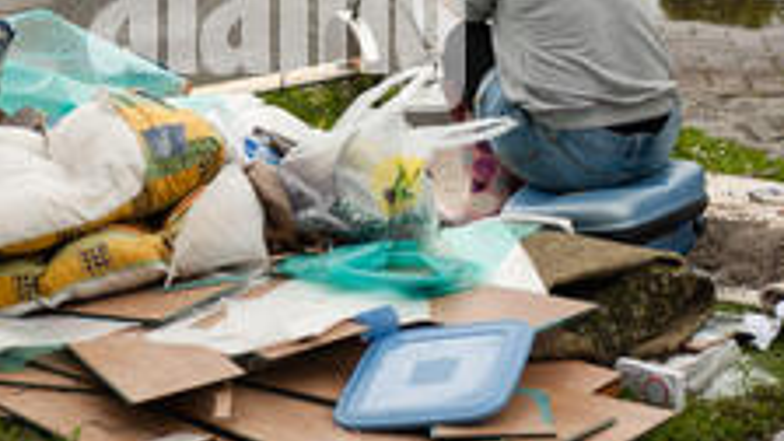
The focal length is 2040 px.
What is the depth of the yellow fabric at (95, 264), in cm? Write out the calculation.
Edges: (37, 281), (168, 245)
Physical size ≈ 29.7 cm
Size in the image = √((168 − 37)² + (281 − 245)²) = 136 px
Distance from the camera = focal length × physical size ÷ size in the image = 2040 × 29.7 ÷ 136 = 445.5 cm
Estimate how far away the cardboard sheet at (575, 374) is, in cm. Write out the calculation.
Edges: (525, 371), (616, 380)
Physical size ≈ 18.5 cm
Size in the image = √((616 − 525)² + (380 − 371)²) = 91 px
Distance from the camera = focal length × physical size ÷ size in the image = 2040 × 18.5 ÷ 91 = 414.7 cm
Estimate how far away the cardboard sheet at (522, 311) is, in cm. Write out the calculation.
Edges: (429, 303), (590, 312)
Physical size ≈ 33.6 cm
Size in the image = √((590 − 429)² + (312 − 303)²) = 161 px
Distance from the camera = focal length × physical size ÷ size in the image = 2040 × 33.6 ÷ 161 = 425.7 cm
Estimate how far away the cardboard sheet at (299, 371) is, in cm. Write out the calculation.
Edges: (247, 380), (364, 346)
Physical size ≈ 25.1 cm
Size in the image = √((364 − 247)² + (380 − 346)²) = 122 px
Distance from the camera = focal length × physical size ÷ size in the image = 2040 × 25.1 ÷ 122 = 419.7 cm
